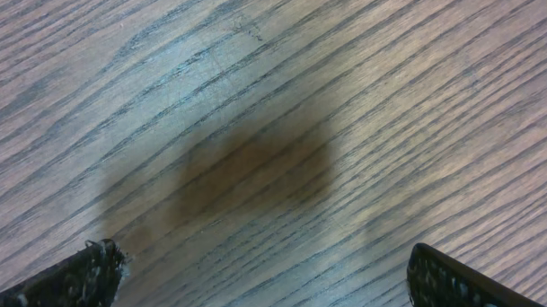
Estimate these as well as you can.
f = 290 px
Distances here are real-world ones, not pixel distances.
Distance, point (11, 23) to point (46, 69)?
A string stretched from point (11, 23) to point (46, 69) would measure 2.1 cm.
How far off is point (163, 88) from whoever took this picture?
The scene depth at point (163, 88) is 12.2 cm.
What is the distance between point (163, 88) and point (353, 248), measured point to point?
Straight-line distance, point (163, 88) to point (353, 248): 11.2 cm.
which one closer to camera, point (488, 25) or point (11, 23)?
When point (488, 25) and point (11, 23) are compared by distance to the camera, the closer is point (11, 23).
What's the distance to point (353, 248) from the camera position?
In camera coordinates, point (353, 248) has a depth of 13.8 cm.
What's the depth of point (213, 135) in this frame?
The distance between the lens and point (213, 135) is 12.6 cm.
dist point (213, 135) to point (488, 25)?
The distance separating point (213, 135) and point (488, 25) is roughly 14.0 cm.
From where this photo was taken, how far away is point (286, 267)?
Point (286, 267) is at a depth of 13.5 cm.
